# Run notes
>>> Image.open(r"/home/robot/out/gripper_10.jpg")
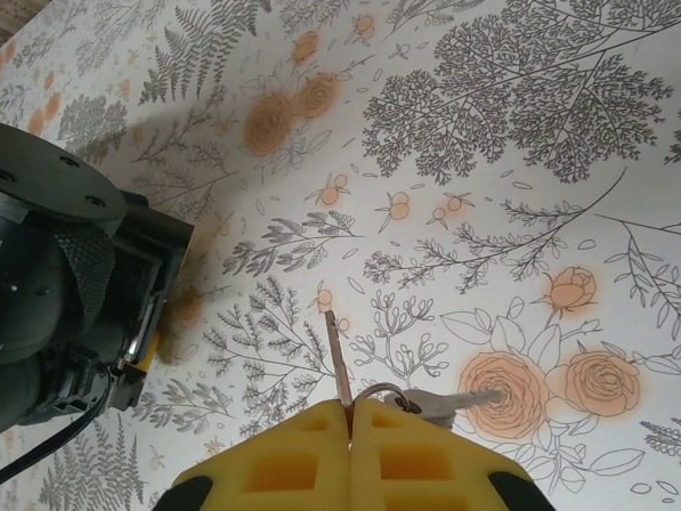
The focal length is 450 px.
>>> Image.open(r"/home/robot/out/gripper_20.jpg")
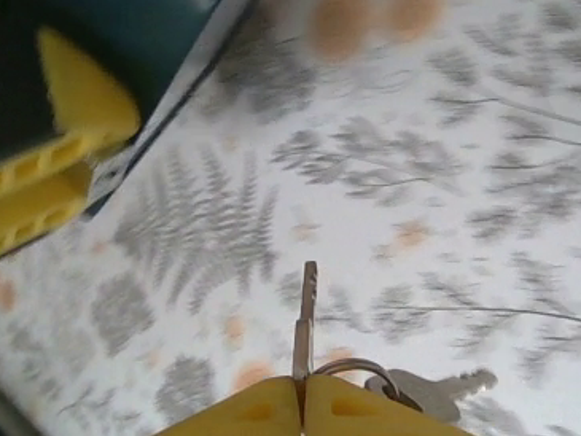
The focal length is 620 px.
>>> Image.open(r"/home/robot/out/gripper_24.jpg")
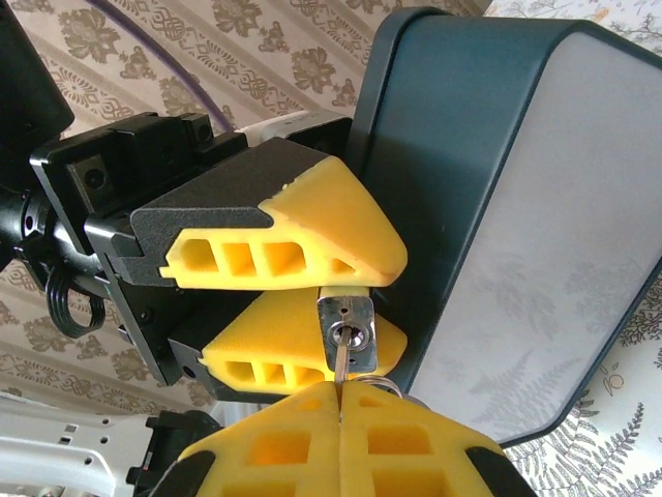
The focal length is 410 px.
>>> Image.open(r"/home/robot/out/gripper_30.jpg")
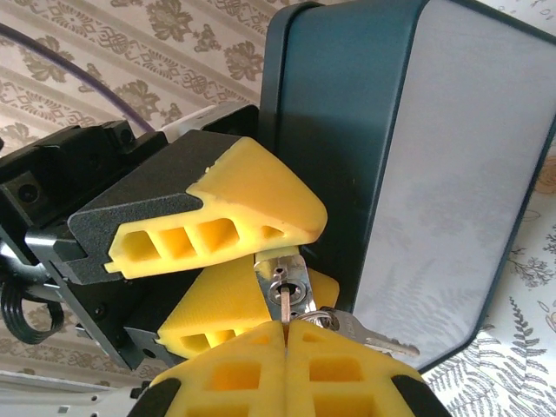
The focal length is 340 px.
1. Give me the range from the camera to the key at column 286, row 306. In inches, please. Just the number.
3.9
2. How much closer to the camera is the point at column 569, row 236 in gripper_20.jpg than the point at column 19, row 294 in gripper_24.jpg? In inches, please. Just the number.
15.0
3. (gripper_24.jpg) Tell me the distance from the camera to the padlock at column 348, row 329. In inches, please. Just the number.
4.3
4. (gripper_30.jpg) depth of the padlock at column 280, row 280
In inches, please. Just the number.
3.9
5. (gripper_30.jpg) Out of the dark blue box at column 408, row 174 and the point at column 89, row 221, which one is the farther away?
dark blue box at column 408, row 174
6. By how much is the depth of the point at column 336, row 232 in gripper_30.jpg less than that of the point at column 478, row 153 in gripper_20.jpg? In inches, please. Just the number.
4.6
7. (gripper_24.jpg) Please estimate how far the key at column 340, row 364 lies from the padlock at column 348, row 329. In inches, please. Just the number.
0.4
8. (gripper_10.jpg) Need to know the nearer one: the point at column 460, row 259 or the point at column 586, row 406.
point at column 586, row 406
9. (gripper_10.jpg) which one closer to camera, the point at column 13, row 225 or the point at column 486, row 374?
point at column 13, row 225
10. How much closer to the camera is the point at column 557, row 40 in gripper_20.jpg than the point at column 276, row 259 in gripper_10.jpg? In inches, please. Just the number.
2.4
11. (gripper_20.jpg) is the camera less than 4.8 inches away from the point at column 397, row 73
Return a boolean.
False
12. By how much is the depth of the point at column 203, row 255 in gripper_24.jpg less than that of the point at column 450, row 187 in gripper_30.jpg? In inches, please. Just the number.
0.8
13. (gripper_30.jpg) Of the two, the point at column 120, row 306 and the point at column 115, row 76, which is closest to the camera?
point at column 120, row 306
